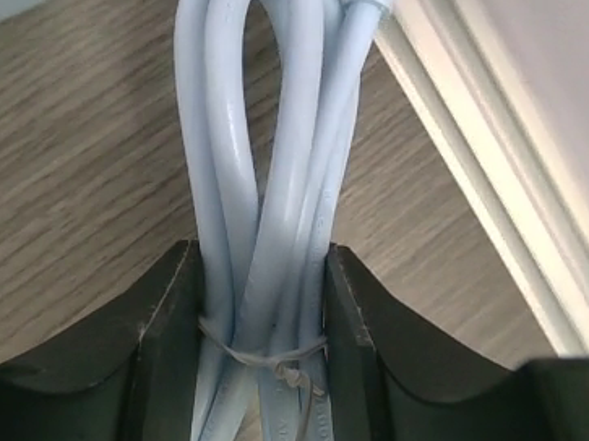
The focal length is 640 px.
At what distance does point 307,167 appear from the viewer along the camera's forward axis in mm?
126

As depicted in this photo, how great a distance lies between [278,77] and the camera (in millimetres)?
171

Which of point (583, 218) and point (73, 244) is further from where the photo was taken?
point (583, 218)

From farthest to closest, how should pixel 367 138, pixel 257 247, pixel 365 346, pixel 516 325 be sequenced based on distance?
pixel 516 325 > pixel 367 138 > pixel 257 247 > pixel 365 346

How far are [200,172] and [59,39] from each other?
55mm

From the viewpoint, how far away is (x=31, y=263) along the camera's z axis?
0.16 meters

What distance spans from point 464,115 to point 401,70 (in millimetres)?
24

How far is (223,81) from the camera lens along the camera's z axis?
12.9cm

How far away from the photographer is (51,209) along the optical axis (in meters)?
0.16

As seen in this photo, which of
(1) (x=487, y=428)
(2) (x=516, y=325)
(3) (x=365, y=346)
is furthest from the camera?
(2) (x=516, y=325)

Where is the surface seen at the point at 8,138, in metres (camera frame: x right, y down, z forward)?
(-0.071, -0.020, 0.154)

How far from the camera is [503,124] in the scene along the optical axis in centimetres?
19.3

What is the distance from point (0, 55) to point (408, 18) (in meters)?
0.11

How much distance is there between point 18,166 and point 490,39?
137 millimetres

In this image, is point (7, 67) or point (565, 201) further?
point (565, 201)

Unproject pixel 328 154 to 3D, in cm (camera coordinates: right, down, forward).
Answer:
(0.7, -1.4, 13.0)

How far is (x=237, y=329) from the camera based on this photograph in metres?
0.13

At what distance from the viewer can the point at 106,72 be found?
15.8 cm

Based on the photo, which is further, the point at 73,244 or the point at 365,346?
the point at 73,244

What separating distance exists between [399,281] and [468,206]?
31 mm

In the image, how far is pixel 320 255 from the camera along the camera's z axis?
0.13 m

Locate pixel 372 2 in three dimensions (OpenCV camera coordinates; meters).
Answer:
(0.016, -0.046, 0.131)

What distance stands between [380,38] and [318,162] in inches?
2.64
